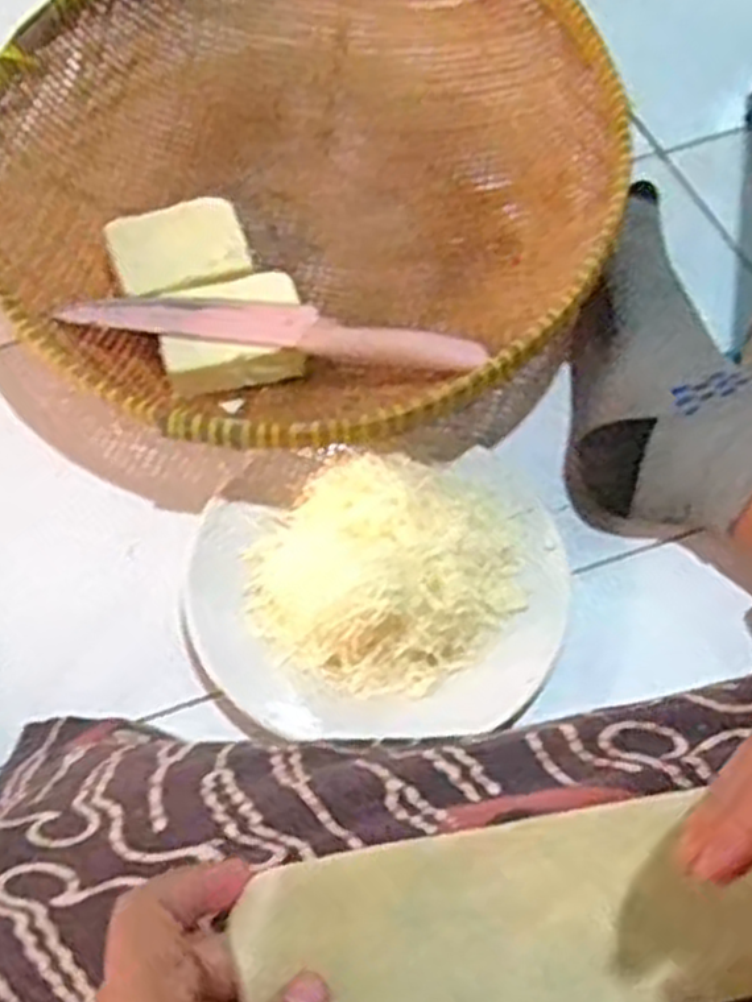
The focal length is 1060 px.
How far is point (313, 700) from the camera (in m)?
0.575
